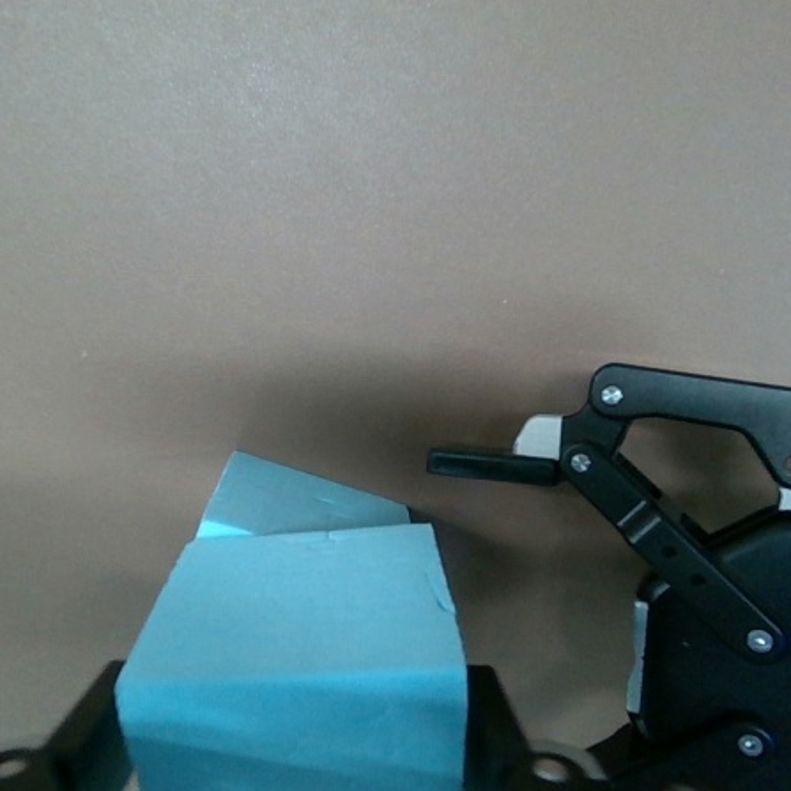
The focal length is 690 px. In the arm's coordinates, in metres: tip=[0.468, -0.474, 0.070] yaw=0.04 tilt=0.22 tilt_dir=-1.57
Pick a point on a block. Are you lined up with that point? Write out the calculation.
Block: at (291, 691)
Spot straight below the gripper: (302, 691)
Offset right in the image ≈ 0.001 m
Offset up in the image ≈ 0.031 m
Image right, in the arm's axes = (cos(yaw), sin(yaw)) = (cos(0.04), sin(0.04)) = (0.999, 0.040)
Image up, in the arm's axes = (-sin(yaw), cos(yaw)) = (-0.040, 0.999)
Move = offset right * image right + offset up * image up = 0.001 * (0.999, 0.040) + 0.031 * (-0.040, 0.999) = (0.000, 0.031) m
Target = tip + move = (0.468, -0.474) + (0.000, 0.031) = (0.468, -0.443) m
Distance to move = sqrt(0.000^2 + 0.031^2) = 0.031 m
Lined up (within 0.02 m)? 0.031 >= 0.02, so no
